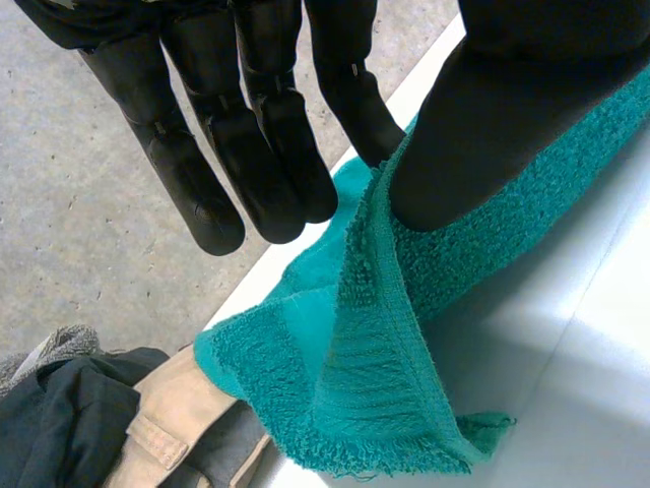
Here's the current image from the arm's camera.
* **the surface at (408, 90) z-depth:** 68 cm
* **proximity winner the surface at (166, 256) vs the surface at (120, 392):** the surface at (120, 392)
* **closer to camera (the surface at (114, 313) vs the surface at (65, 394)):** the surface at (65, 394)
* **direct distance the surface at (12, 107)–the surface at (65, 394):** 49 cm
